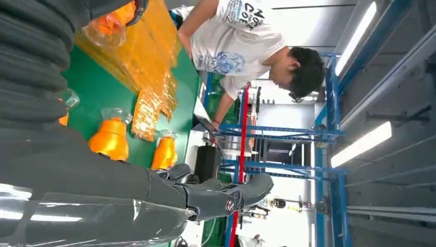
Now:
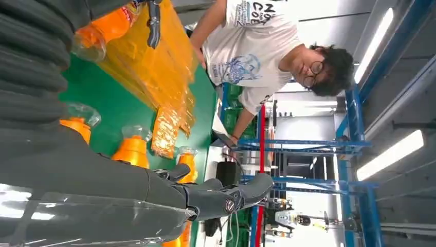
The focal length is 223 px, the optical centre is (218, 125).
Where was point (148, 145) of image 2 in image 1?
[128, 127]
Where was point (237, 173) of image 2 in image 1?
[217, 157]
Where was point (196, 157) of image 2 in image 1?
[177, 141]
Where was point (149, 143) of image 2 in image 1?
[129, 125]
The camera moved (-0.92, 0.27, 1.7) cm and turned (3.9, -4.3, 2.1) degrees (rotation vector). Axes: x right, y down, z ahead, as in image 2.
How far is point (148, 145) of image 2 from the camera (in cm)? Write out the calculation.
Same point in image 1: (128, 127)
Lens distortion: small
Corrected for the turn = (128, 127) rotated by (-3.9, 4.3, -2.1) degrees = (147, 145)
Disparity in x = 147 - 148 = -1 px, too small to triangulate
Estimated depth: about 56.6 cm
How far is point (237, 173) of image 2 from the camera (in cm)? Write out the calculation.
Same point in image 1: (217, 157)
Lens distortion: small
Corrected for the turn = (217, 157) rotated by (-3.9, 4.3, -2.1) degrees = (235, 172)
Disparity in x = 235 - 237 = -2 px, too small to triangulate
Estimated depth: about 117.9 cm
